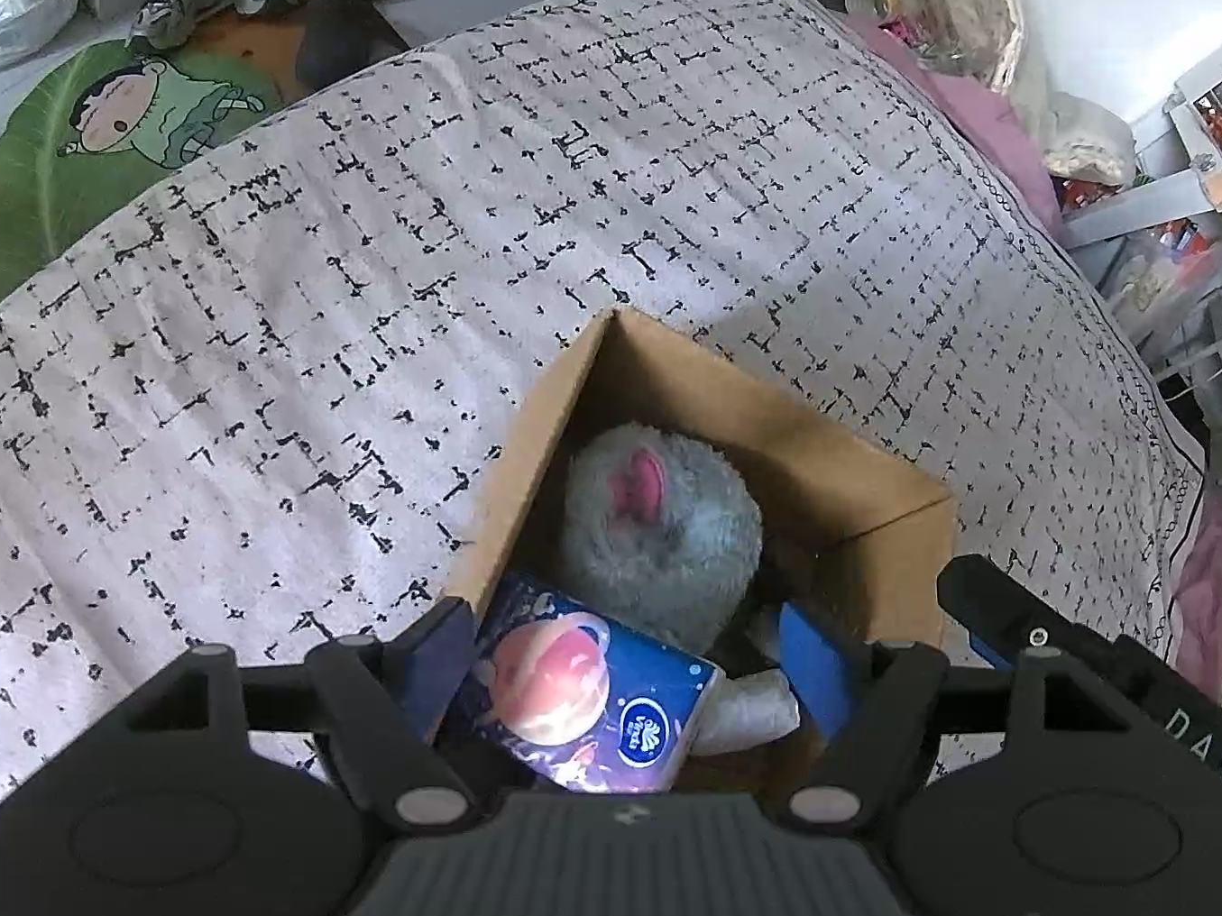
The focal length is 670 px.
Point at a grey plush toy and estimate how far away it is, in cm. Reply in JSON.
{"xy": [663, 525], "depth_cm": 22.9}
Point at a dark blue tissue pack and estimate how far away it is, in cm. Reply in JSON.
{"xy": [588, 700], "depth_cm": 17.7}
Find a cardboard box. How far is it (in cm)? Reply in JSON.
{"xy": [873, 525], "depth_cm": 27.1}
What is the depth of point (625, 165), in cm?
37.1
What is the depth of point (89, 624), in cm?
18.9
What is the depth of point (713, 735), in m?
0.235
